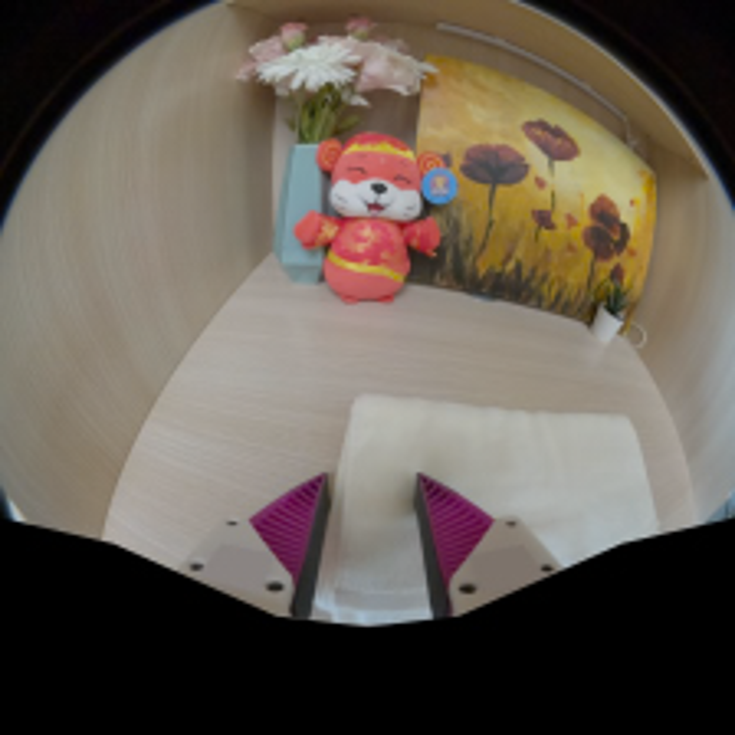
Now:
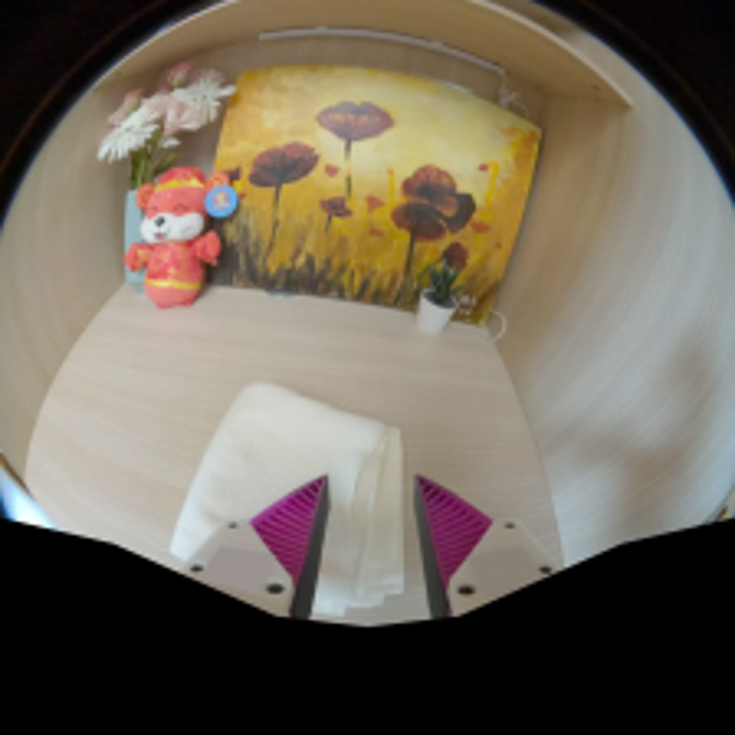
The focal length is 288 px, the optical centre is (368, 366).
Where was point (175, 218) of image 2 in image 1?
[397, 190]
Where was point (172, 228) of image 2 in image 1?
[395, 200]
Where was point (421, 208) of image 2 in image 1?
[600, 231]
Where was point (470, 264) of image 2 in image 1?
[625, 282]
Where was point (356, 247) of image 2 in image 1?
[556, 260]
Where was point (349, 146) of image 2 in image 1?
[552, 163]
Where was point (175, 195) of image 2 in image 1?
[392, 162]
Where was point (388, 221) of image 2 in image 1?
[580, 239]
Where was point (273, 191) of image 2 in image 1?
[488, 190]
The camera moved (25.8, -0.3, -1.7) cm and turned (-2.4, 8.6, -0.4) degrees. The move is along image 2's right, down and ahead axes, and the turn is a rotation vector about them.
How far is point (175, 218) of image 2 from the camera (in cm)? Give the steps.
Same point in image 1: (397, 190)
Lens distortion: too large to triangulate
Estimated depth ~ 28.5 cm
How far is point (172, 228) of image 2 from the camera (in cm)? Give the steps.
Same point in image 1: (395, 200)
Lens distortion: too large to triangulate
Estimated depth ~ 28.8 cm
